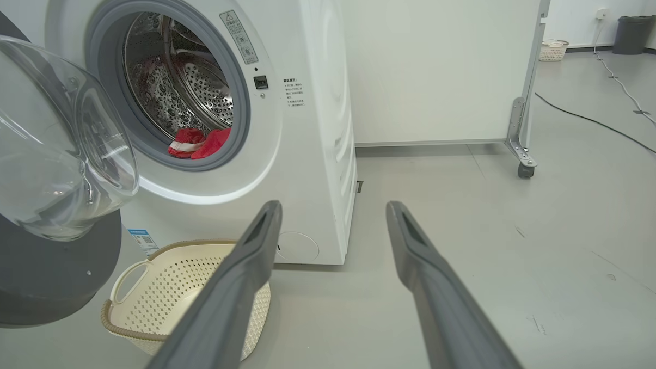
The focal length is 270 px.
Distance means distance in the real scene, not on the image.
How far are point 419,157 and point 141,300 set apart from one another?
101.8 cm

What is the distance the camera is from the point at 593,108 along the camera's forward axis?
49.39 inches

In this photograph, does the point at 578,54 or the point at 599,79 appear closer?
the point at 599,79

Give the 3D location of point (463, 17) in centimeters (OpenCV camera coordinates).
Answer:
(41.7, -51.6, 85.5)

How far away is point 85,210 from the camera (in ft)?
1.119

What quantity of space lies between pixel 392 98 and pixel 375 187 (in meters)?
0.336

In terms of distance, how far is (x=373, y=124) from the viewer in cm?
106.1

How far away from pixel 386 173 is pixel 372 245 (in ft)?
1.291

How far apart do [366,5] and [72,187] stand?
3.018 ft

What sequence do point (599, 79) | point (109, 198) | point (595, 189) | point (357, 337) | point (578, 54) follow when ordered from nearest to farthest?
point (109, 198) → point (357, 337) → point (595, 189) → point (599, 79) → point (578, 54)

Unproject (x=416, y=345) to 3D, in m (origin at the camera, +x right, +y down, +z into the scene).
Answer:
(0.158, 0.289, 0.456)

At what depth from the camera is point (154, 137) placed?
23.58 inches

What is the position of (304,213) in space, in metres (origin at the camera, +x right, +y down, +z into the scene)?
(-0.051, 0.062, 0.566)

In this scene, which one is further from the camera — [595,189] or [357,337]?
[595,189]

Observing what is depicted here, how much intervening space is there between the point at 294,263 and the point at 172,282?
290 mm

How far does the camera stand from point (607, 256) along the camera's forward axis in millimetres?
548

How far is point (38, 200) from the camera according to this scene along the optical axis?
11.47 inches

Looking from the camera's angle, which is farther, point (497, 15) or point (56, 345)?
point (497, 15)

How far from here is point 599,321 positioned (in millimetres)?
434

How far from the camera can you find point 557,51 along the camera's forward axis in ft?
6.998

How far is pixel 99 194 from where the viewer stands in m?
0.357

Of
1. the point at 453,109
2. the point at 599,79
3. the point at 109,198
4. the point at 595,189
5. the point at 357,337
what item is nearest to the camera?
the point at 109,198

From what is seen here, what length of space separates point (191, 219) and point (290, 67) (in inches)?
16.68
